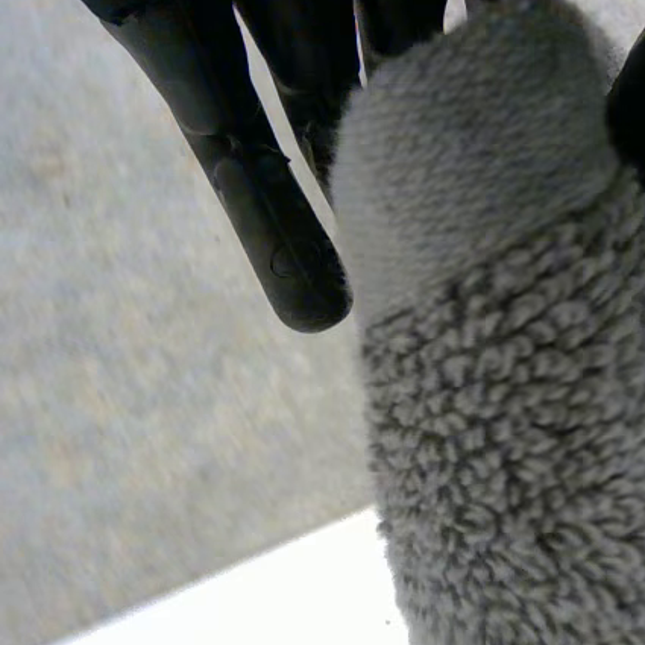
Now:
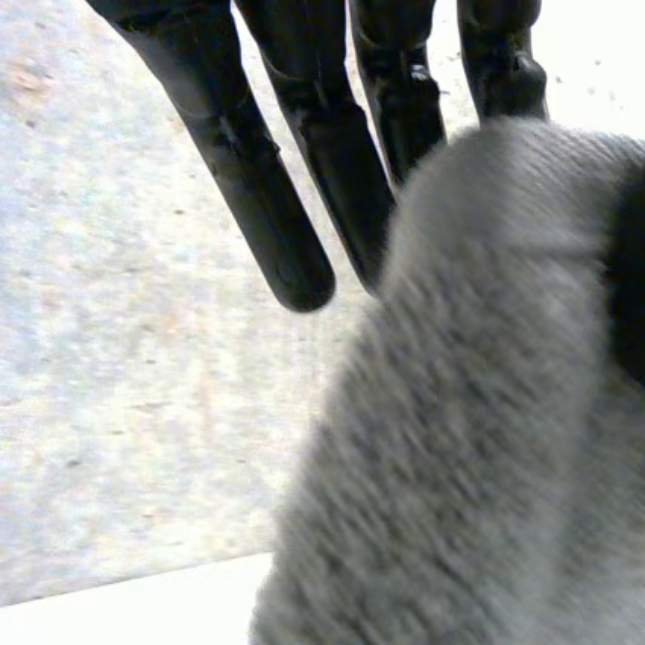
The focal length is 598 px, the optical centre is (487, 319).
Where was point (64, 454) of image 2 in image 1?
[193, 469]
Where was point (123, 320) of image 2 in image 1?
[202, 351]
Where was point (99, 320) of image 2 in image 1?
[183, 357]
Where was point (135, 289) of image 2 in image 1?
[203, 321]
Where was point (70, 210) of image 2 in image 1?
[127, 269]
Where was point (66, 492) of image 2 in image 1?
[204, 497]
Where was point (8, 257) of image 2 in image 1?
[94, 326]
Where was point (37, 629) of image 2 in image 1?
[216, 607]
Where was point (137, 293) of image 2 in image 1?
[206, 324]
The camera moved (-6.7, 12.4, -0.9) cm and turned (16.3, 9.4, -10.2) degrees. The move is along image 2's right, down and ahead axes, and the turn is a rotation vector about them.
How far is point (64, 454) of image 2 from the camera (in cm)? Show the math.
Match in image 1: (193, 469)
Lens distortion: small
Corrected for the turn = (193, 469) rotated by (-16.3, -9.4, 10.2) degrees = (-32, 618)
Disparity in y = 618 − 454 = 164 px
Pixels from centre = 618 − 319 = 299 px
Depth = (focal length × move down − pixels from centre × move ahead) / disparity = (598 × 12.4 − 299 × (-0.9)) / 164 = (7415.2 − (-269.1)) / 164 = 7684.3 / 164 = 46.9 cm
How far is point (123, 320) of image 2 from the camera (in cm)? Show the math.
Match in image 1: (202, 351)
Lens distortion: small
Corrected for the turn = (202, 351) rotated by (-16.3, -9.4, 10.2) degrees = (34, 471)
Disparity in y = 471 − 320 = 151 px
Pixels from centre = 471 − 319 = 152 px
Depth = (focal length × move down − pixels from centre × move ahead) / disparity = (598 × 12.4 − 152 × (-0.9)) / 151 = (7415.2 − (-136.8)) / 151 = 7552 / 151 = 50.0 cm
